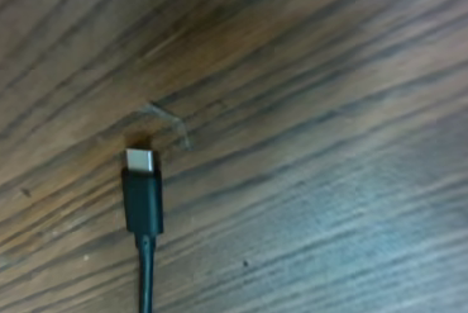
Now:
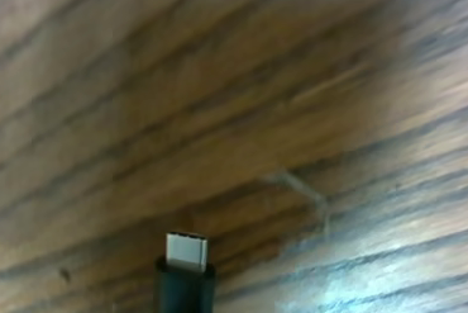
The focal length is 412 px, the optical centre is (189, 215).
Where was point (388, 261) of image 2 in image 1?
[234, 161]
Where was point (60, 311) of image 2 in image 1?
[27, 220]
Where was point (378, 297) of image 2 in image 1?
[234, 188]
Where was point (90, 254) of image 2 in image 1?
[39, 175]
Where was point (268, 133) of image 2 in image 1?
[135, 80]
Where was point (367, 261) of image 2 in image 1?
[219, 162]
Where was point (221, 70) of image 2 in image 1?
[97, 41]
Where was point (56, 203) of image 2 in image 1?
[11, 142]
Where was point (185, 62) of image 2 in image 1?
[74, 39]
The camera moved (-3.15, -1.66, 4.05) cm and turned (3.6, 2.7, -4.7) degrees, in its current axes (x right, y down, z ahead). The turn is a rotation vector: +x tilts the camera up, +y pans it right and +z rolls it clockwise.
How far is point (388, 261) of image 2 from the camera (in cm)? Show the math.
In image 1: (234, 161)
Lens distortion: small
Without the rotation = (234, 161) rotated by (-3.6, -2.7, 4.7) degrees = (217, 190)
Disparity in x = 217 - 388 = -171 px
Pixels from centre = 217 - 189 = 28 px
Depth = (focal length * move right - pixels from centre * move ahead) / disparity = (412 * (-3.15) - 28 * 4.05) / (-171) = (-1297.8 - 113.4) / (-171) = -1411.2 / (-171) = 8.3 cm
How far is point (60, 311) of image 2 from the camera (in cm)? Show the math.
In image 1: (27, 220)
Lens distortion: small
Without the rotation = (27, 220) rotated by (-3.6, -2.7, 4.7) degrees = (3, 232)
Disparity in y = 232 - 311 = -79 px
Pixels from centre = 232 - 215 = 17 px
Depth = (focal length * move down - pixels from centre * move ahead) / disparity = (412 * (-1.66) - 17 * 4.05) / (-79) = (-683.92 - 68.85) / (-79) = -752.77 / (-79) = 9.5 cm
